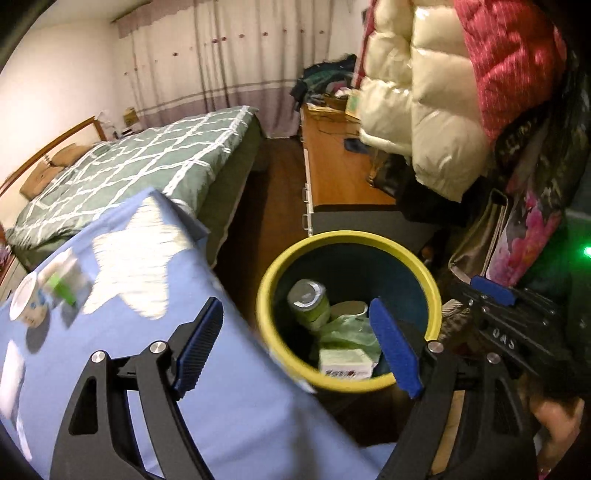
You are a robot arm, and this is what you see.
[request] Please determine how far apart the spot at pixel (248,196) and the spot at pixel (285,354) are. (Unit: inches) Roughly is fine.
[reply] ~69 inches
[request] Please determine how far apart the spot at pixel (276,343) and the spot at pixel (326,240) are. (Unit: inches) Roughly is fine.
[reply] ~7 inches
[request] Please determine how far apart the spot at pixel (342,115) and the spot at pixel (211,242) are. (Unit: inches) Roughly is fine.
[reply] ~50 inches
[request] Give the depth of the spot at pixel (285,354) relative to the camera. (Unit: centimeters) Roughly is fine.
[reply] The spot at pixel (285,354) sits about 22 centimeters away.
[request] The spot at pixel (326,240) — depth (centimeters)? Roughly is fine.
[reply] Roughly 35 centimeters from the viewpoint.
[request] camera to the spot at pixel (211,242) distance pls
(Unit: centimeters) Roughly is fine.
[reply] About 95 centimeters.
